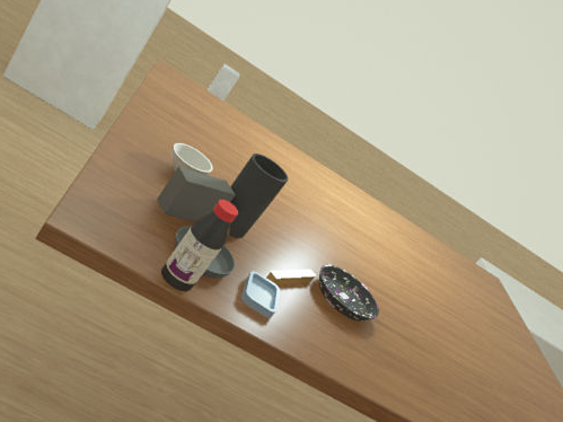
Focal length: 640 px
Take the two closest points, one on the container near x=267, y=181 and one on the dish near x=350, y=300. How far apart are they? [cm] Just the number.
15

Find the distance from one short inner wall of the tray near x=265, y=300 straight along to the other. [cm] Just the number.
7

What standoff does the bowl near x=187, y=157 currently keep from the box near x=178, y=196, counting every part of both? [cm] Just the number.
6

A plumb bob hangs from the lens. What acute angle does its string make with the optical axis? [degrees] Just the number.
69

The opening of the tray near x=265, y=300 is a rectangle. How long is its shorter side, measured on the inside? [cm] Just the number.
5

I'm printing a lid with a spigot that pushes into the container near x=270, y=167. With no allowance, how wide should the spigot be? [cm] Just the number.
6

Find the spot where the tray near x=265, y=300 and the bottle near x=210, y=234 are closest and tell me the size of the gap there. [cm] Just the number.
9

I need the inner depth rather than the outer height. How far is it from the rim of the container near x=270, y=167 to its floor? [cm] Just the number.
13

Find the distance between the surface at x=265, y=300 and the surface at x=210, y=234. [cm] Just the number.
19

